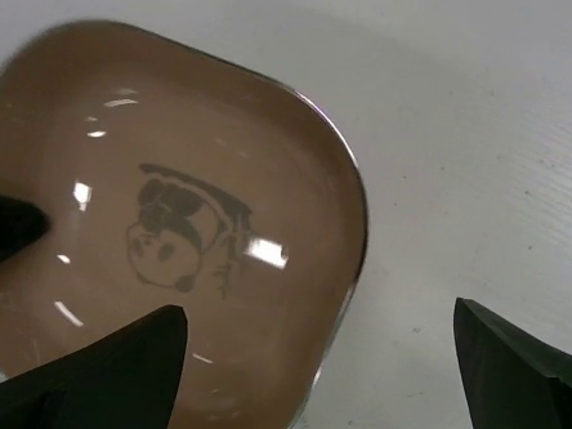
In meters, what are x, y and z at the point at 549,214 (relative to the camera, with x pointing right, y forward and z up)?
(0.128, 0.237, 0.000)

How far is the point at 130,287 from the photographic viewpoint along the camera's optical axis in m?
0.219

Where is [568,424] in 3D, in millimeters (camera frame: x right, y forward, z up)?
(42, 70, -31)

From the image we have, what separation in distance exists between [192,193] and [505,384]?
14.6cm

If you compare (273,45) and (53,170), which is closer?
(53,170)

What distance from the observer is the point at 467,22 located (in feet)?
0.883

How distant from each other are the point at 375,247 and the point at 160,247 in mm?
115

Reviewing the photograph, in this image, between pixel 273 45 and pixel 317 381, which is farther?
pixel 273 45

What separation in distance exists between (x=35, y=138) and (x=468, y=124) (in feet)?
0.654

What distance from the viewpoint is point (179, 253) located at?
214mm

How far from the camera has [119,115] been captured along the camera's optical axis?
211 millimetres

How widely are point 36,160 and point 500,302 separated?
21.6 centimetres

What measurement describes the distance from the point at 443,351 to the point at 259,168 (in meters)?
0.133

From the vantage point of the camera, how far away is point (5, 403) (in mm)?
81

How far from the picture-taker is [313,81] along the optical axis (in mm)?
304

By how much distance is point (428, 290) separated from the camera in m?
0.258

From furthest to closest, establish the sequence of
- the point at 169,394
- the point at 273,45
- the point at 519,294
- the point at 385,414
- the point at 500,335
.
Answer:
the point at 273,45
the point at 385,414
the point at 519,294
the point at 169,394
the point at 500,335

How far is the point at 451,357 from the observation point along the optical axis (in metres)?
0.248

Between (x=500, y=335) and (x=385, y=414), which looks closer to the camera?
(x=500, y=335)

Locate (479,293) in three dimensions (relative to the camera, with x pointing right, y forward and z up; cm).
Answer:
(9.7, 24.6, -3.9)

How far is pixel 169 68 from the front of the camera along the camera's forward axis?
0.653ft

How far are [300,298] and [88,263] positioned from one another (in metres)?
0.092

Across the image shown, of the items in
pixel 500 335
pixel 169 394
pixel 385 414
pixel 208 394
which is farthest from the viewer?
pixel 385 414
